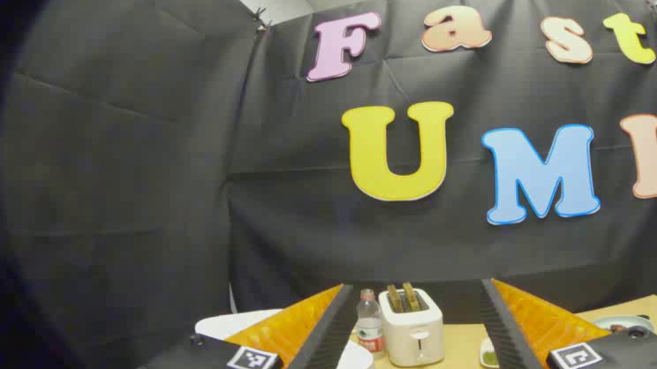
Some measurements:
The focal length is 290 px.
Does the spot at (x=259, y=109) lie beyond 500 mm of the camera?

yes

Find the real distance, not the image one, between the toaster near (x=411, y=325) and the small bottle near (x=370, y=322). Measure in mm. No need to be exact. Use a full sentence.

The segment joining the toaster near (x=411, y=325) and the small bottle near (x=370, y=322) has a length of 96 mm.

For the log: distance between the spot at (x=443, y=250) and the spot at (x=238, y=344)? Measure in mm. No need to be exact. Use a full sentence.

From the spot at (x=443, y=250) to the spot at (x=238, y=344) it is 752 mm.

